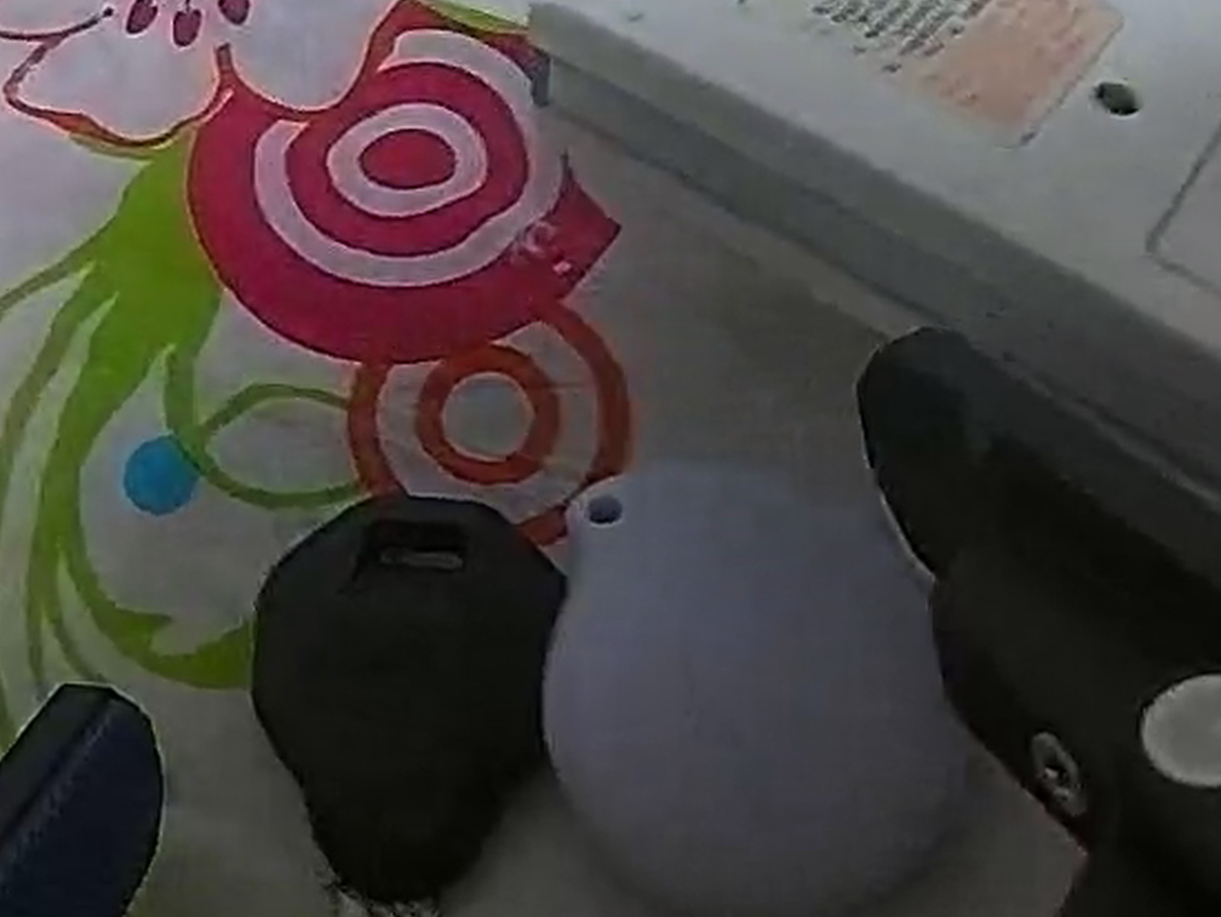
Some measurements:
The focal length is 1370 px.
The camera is 12.4 cm above the work surface.
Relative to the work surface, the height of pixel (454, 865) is 0.0 cm.
